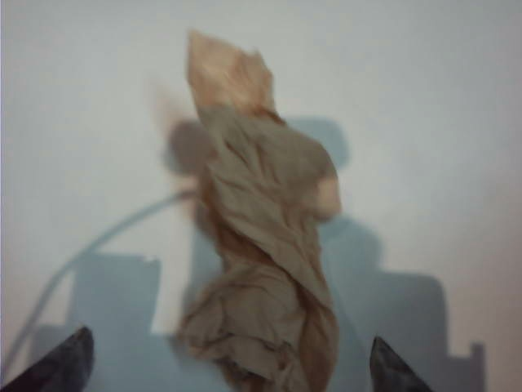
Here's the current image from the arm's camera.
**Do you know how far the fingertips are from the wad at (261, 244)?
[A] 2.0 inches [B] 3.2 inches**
A

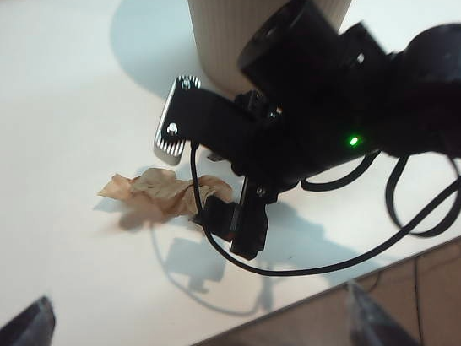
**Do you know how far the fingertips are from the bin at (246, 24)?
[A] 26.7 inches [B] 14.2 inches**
B

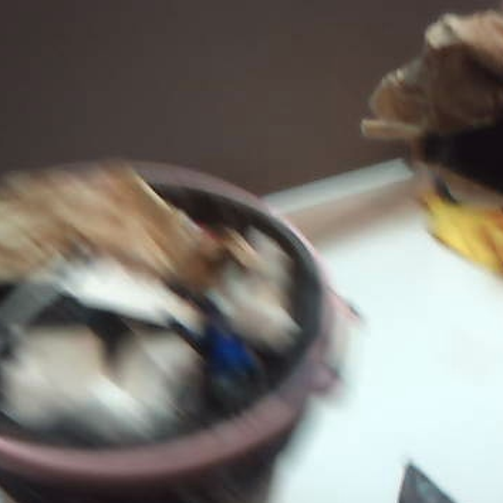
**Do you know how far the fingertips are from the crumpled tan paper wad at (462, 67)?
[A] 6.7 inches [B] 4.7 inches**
A

